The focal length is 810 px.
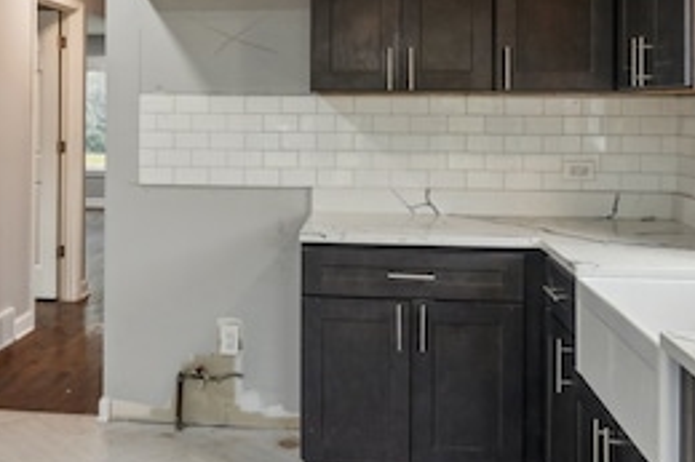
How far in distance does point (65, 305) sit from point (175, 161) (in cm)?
270

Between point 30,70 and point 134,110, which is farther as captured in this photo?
point 30,70

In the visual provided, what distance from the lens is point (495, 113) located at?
348 centimetres

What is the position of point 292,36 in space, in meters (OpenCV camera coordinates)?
(-0.24, -0.86, 3.45)

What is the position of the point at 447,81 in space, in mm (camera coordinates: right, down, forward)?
(387, -600, 3193)

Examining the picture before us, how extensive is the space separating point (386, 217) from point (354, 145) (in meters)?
0.35

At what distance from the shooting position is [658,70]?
2.75 metres

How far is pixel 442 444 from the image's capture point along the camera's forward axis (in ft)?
10.0

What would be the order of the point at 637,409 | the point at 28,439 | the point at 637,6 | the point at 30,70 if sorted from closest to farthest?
the point at 637,409
the point at 637,6
the point at 28,439
the point at 30,70

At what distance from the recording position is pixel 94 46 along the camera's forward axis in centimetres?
857

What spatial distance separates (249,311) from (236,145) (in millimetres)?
733

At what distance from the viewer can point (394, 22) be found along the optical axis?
316cm

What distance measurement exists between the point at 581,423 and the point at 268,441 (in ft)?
4.87

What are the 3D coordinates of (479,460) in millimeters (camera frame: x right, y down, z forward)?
(452, 791, 3041)

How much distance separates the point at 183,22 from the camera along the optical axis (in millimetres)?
3466

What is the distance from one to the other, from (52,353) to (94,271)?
2.41 metres

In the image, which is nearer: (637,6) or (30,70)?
(637,6)

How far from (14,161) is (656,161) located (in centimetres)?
357

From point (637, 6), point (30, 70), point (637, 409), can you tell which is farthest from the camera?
point (30, 70)

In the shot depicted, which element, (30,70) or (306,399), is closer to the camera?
(306,399)

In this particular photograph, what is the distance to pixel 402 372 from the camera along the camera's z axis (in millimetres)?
3030

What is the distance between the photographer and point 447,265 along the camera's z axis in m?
2.97

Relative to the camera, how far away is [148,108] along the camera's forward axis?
11.5 ft
